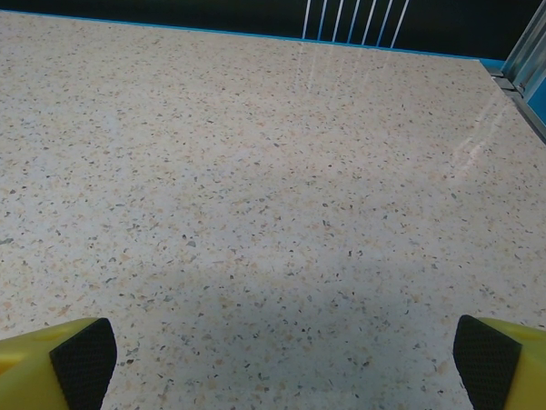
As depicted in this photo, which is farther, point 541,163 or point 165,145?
point 541,163

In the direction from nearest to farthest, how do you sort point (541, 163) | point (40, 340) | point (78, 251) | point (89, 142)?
point (40, 340) → point (78, 251) → point (89, 142) → point (541, 163)

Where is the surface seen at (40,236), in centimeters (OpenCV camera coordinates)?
(-13.2, 1.8, 20.2)

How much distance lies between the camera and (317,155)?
0.890ft

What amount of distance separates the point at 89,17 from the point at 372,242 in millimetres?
410

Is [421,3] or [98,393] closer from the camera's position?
[98,393]

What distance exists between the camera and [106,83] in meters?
0.31

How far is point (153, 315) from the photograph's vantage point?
179 millimetres

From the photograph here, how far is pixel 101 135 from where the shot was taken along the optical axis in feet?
0.86

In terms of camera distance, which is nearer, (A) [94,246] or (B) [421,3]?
(A) [94,246]

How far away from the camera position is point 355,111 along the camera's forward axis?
12.43 inches

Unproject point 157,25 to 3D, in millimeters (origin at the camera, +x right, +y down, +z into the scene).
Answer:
(-135, -211, 416)

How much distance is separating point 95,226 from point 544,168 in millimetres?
344

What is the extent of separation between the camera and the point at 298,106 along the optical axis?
311mm

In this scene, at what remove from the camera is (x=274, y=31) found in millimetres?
420

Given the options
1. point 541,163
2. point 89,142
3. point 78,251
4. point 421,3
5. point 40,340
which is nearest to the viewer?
point 40,340

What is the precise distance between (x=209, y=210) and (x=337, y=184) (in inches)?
3.63

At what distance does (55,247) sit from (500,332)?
21.0cm

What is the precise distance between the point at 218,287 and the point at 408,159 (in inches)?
7.12

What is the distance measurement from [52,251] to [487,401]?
0.21 meters

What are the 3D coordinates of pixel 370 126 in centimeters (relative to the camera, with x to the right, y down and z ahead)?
(8.3, -6.7, 30.2)

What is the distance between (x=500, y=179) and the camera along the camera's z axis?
27.5 cm

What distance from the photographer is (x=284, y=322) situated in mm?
183
